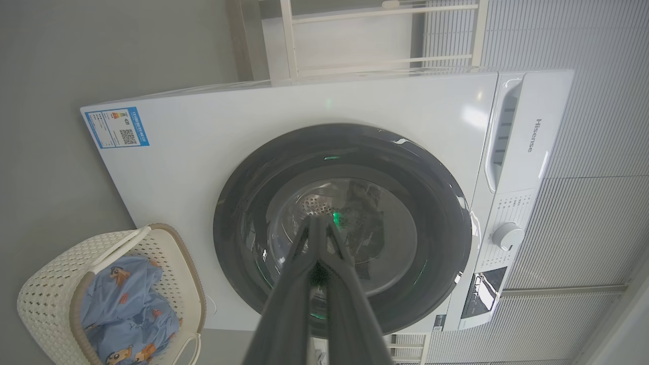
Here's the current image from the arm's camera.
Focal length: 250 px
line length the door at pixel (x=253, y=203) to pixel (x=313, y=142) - 15.6 centimetres
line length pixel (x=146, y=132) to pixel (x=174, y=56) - 42.5 centimetres
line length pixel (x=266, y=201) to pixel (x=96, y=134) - 32.3 centimetres
